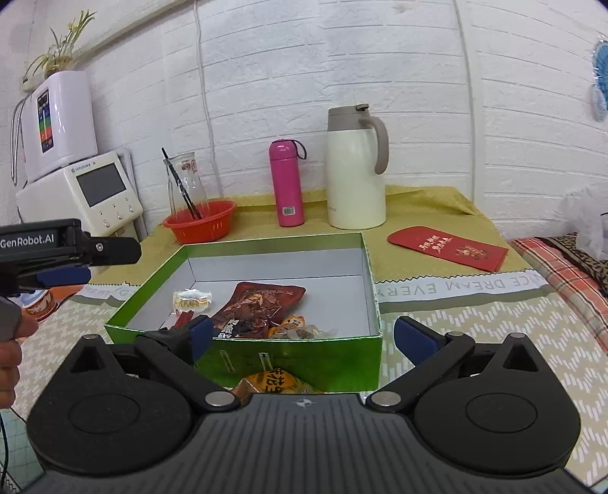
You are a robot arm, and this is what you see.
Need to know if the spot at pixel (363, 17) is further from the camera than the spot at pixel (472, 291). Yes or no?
Yes.
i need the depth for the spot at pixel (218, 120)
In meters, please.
The spot at pixel (218, 120) sits about 0.651 m away.
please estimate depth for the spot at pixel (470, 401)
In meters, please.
Somewhere near 0.048 m.
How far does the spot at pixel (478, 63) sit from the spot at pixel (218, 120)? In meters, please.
approx 0.675 m
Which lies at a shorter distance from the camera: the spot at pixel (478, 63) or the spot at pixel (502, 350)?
The spot at pixel (502, 350) sits closer.
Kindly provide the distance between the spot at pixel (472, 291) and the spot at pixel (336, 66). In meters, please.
approx 0.553 m
